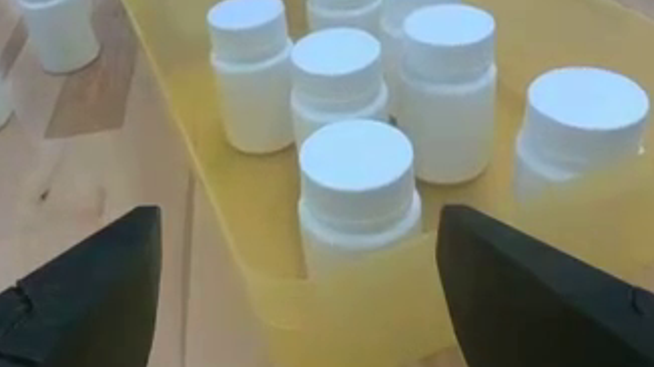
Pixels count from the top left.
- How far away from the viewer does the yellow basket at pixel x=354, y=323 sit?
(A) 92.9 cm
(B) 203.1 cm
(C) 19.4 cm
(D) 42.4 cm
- C
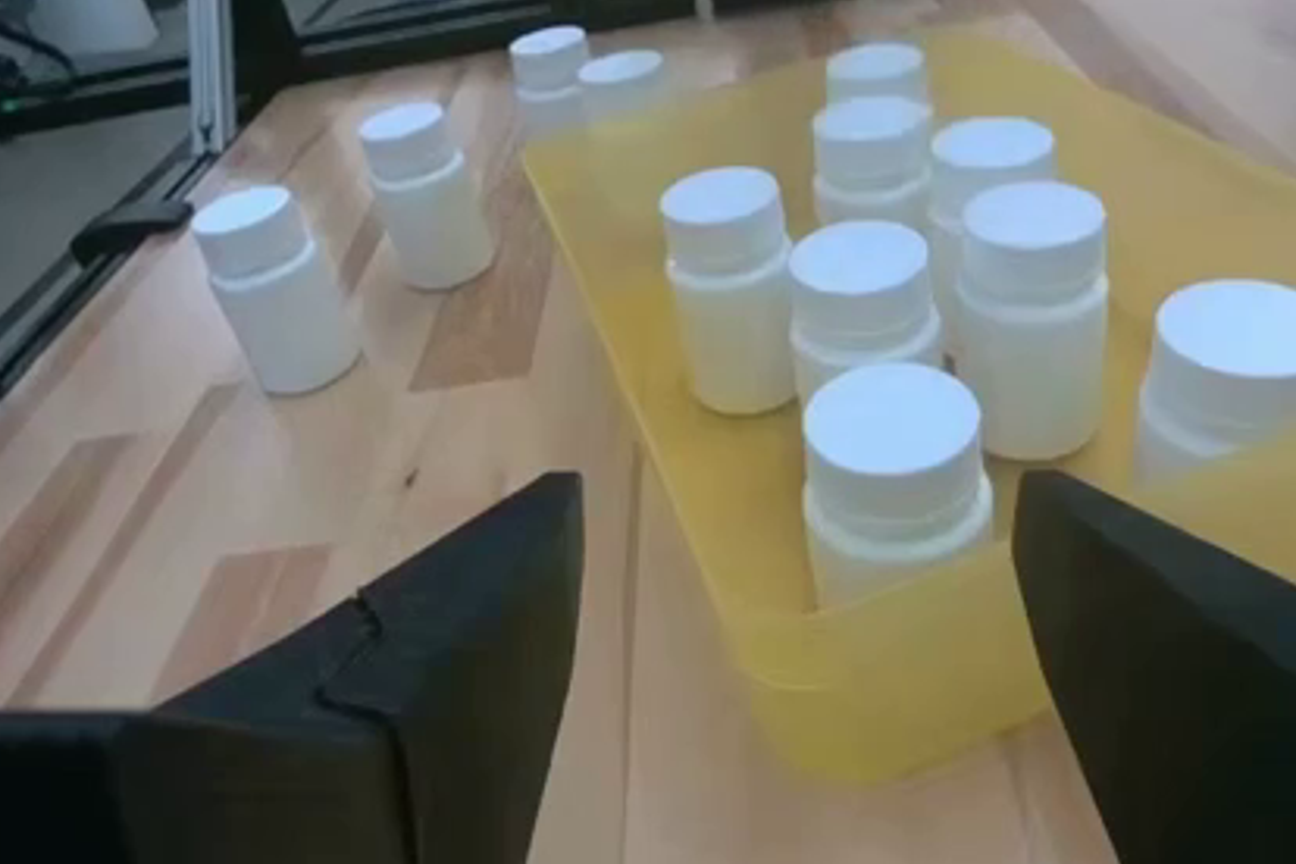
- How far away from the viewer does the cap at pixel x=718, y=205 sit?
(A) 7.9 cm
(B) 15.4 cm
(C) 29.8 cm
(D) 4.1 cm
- C
